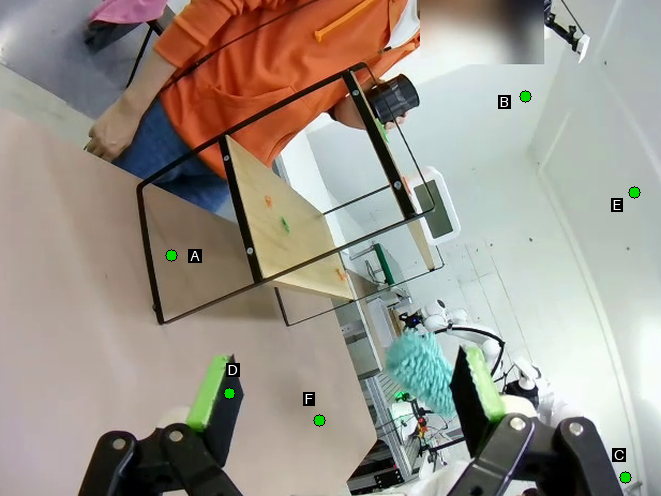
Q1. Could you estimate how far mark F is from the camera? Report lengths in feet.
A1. 2.5

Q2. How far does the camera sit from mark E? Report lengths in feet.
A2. 6.1

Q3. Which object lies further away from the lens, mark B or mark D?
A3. mark B

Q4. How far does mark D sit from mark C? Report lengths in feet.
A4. 15.3

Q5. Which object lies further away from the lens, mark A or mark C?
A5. mark C

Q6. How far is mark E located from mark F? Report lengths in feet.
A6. 7.6

